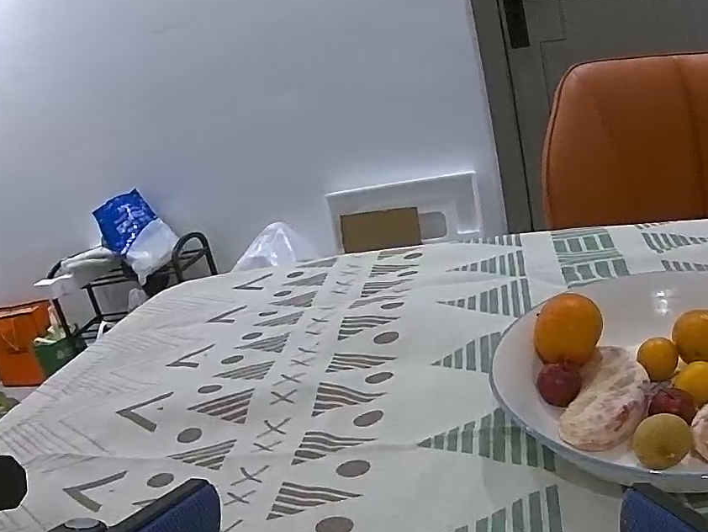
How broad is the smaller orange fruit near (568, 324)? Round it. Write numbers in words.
four centimetres
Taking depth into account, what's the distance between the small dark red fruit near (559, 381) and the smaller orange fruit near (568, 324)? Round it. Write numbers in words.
four centimetres
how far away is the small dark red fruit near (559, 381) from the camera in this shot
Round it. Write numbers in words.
thirty-four centimetres
